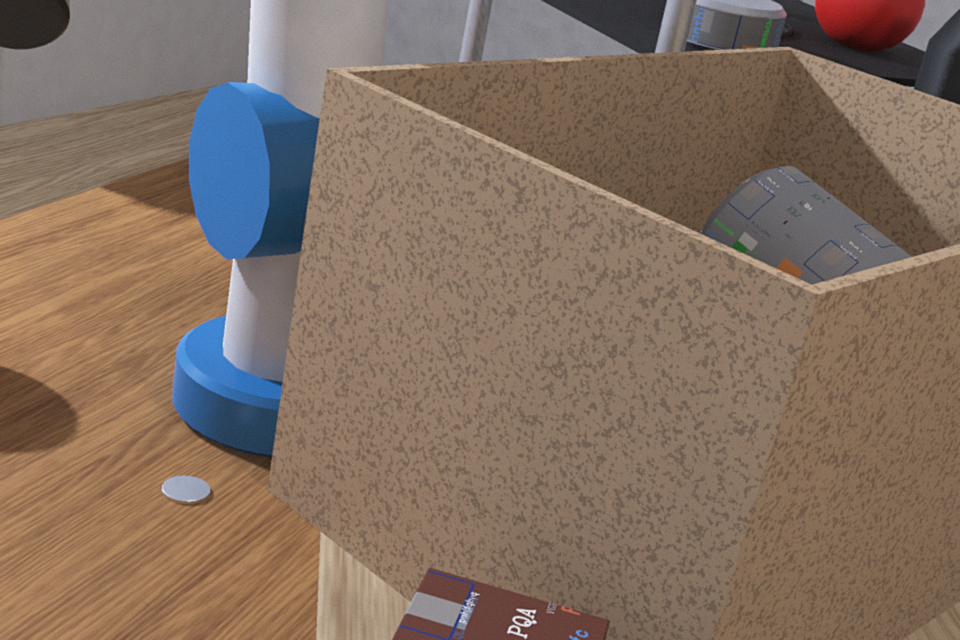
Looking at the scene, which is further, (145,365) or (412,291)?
(145,365)

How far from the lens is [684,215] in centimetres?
86.3

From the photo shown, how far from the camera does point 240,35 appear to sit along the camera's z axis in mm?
4462

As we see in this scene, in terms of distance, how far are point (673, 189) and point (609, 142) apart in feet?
0.27

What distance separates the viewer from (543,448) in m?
0.56

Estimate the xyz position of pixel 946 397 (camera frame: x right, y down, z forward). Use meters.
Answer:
(0.198, 0.033, 0.586)

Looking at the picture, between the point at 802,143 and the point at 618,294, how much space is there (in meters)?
0.40

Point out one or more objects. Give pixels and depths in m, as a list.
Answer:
- coin (186,489): 0.684 m

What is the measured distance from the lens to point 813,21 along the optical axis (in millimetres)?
1180

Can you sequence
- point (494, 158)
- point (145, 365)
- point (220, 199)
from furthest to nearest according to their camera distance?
point (145, 365)
point (220, 199)
point (494, 158)

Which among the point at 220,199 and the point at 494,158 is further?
the point at 220,199

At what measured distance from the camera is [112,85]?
4.03 meters

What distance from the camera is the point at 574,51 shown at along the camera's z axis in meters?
4.23

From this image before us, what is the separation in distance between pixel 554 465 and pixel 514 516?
0.116 feet

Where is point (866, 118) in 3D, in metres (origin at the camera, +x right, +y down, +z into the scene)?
(0.236, -0.123, 0.844)

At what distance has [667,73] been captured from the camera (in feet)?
2.59

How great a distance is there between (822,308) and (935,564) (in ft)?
0.85

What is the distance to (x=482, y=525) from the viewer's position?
0.59 meters
